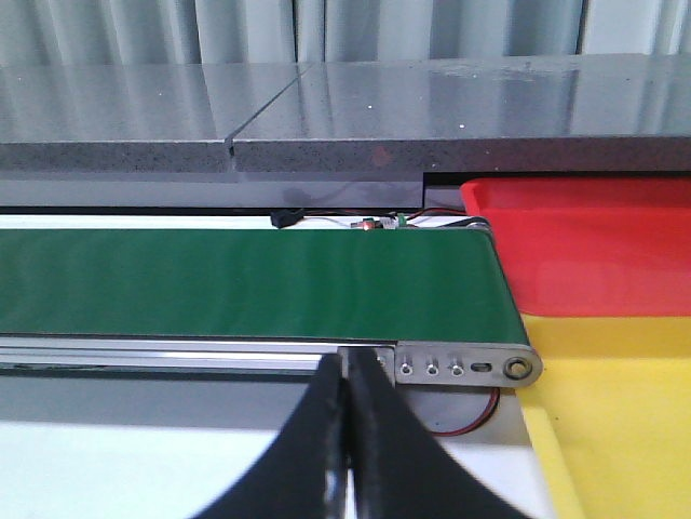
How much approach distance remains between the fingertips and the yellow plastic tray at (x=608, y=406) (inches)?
around 7.6 in
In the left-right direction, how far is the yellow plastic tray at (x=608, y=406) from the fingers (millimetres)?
right by 168 mm
